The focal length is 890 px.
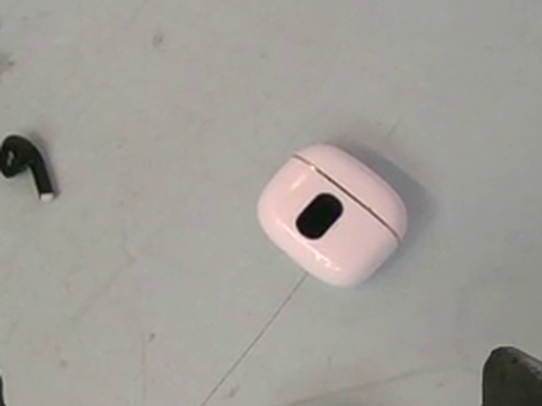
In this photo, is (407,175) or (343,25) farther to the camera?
(343,25)

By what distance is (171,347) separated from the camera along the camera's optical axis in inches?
13.46

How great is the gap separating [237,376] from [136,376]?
1.56 inches

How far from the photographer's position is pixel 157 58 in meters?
0.388

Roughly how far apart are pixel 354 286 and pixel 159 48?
0.139 m

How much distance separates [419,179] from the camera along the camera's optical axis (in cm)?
35.6

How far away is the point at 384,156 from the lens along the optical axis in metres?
0.361

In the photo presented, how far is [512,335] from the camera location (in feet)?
1.084

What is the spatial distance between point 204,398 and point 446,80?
6.40 inches

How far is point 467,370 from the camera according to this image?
1.075 feet

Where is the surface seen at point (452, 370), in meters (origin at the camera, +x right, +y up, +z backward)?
(0.067, -0.063, -0.328)

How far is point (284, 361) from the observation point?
0.336 meters

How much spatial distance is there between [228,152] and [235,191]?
1.8 cm

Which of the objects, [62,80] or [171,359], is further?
[62,80]

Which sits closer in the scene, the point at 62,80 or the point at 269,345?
the point at 269,345

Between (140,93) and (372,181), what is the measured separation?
0.369 feet

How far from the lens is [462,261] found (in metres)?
0.343

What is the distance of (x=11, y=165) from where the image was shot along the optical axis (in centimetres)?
36.9

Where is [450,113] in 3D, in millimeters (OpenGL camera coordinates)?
(73, 36, -365)

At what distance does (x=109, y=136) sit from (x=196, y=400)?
0.392ft

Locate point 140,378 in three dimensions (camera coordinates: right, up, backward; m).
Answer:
(-0.051, -0.068, -0.339)
